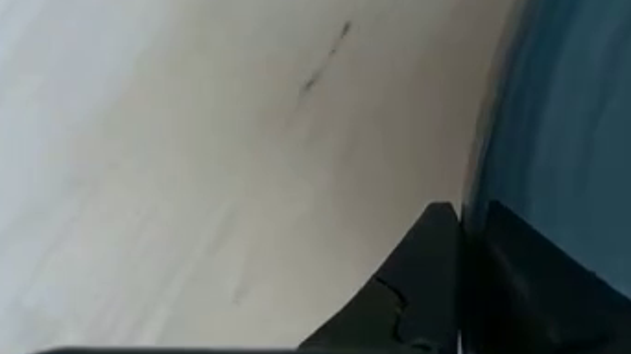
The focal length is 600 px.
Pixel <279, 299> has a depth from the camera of 17.7 cm.
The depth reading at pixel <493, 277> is 7.6 cm.
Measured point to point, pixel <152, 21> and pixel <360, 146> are 6.3 cm apart.
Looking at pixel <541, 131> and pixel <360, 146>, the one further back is pixel <360, 146>.
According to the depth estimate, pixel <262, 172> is 16.6 cm from the camera.
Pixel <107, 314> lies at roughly 17.1 cm from the camera.
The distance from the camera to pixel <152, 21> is 15.1 cm.
